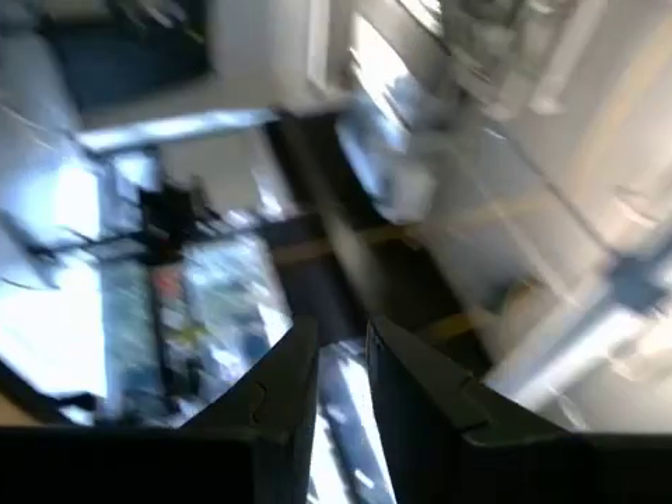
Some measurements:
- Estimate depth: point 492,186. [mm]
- 2805 mm
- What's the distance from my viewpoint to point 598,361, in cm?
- 215.3 cm
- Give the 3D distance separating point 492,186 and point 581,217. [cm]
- 59.6 cm
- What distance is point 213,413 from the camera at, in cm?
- 6.0 cm
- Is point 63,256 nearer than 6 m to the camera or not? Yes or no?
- yes
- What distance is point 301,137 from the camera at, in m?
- 3.926 m
